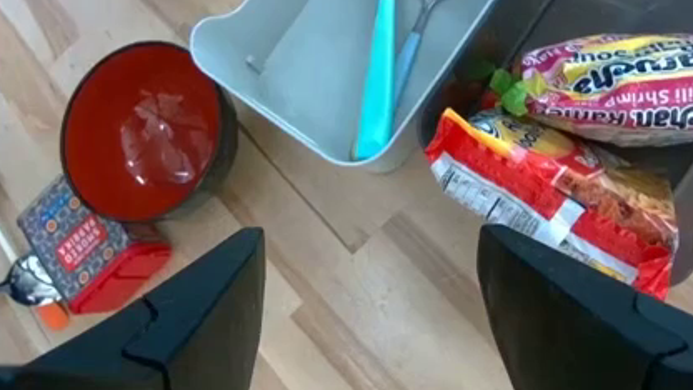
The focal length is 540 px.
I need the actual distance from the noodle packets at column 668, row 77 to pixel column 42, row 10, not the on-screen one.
It's about 46.0 cm.
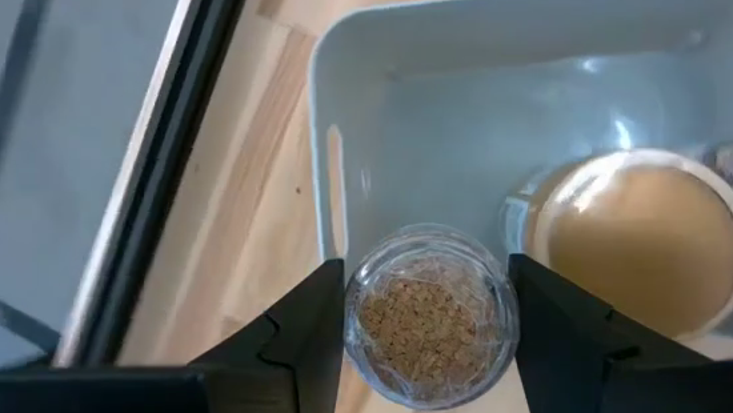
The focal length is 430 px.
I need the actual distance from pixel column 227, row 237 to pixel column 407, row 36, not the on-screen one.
It's about 15.8 cm.
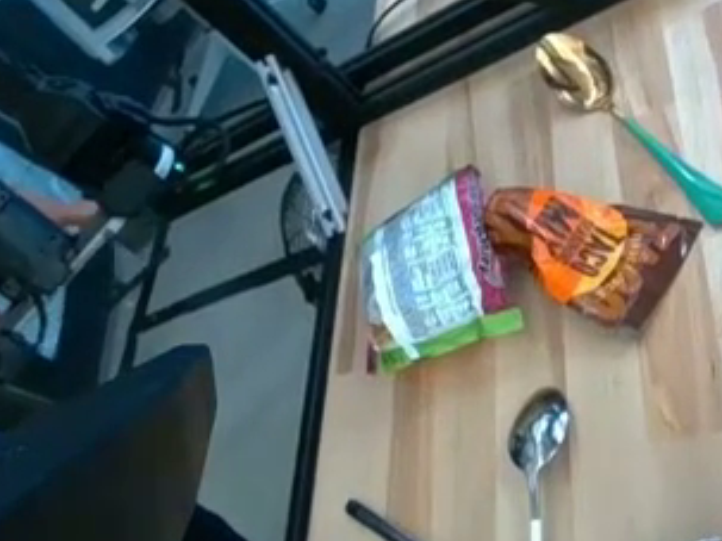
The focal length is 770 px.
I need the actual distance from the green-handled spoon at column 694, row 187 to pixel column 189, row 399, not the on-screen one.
It's about 39.2 cm.
